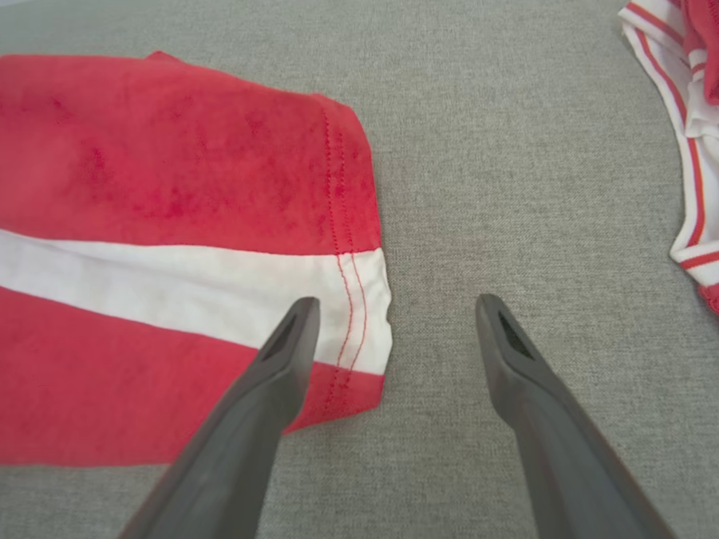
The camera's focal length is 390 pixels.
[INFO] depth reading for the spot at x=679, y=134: 6.2 inches
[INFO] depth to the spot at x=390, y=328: 5.7 inches
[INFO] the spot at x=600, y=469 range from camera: 2.2 inches
